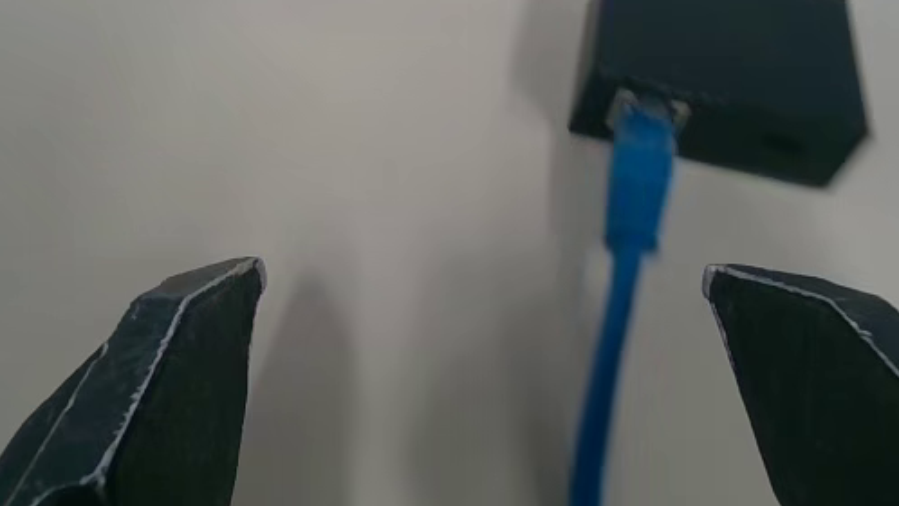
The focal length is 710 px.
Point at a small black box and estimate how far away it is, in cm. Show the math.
Pixel: (755, 123)
Endpoints: (584, 36), (861, 98)
Span in pixels = sqrt((861 - 584)^2 + (98 - 36)^2) = 284 px
Physical span: about 5.6 cm
Distance from the camera = focal length * physical span / span in pixels = 710 * 5.6 / 284 = 14.0 cm
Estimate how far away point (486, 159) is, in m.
0.148
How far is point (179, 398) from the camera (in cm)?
6.9
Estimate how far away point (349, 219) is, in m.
0.137
